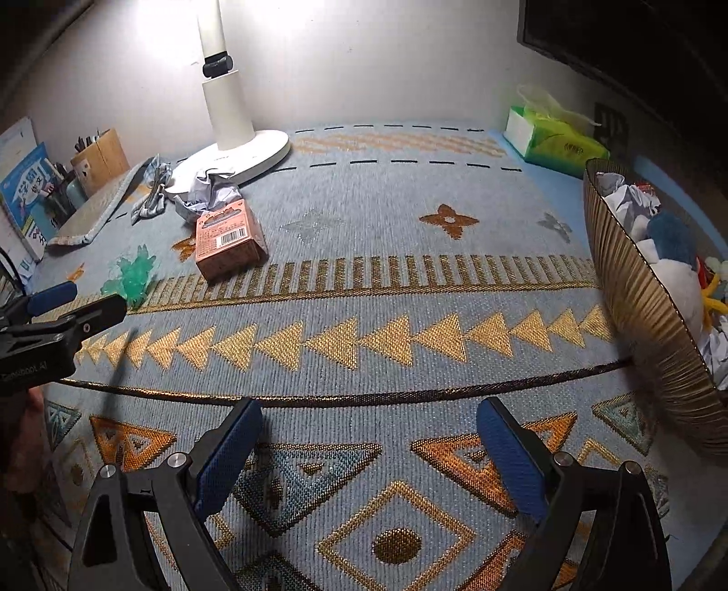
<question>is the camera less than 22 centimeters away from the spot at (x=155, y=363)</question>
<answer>yes</answer>
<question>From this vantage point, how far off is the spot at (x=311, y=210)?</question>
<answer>about 20.0 centimeters</answer>
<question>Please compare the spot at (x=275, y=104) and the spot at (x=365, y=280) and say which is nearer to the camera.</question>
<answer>the spot at (x=365, y=280)</answer>
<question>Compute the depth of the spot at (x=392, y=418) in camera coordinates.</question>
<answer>about 11.5 centimeters</answer>
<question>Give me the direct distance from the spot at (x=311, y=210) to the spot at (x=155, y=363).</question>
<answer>about 15.5 centimeters</answer>
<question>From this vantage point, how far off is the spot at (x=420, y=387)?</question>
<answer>about 12.3 centimeters</answer>
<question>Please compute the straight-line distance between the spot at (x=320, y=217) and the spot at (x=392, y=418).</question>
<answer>about 14.9 centimeters</answer>
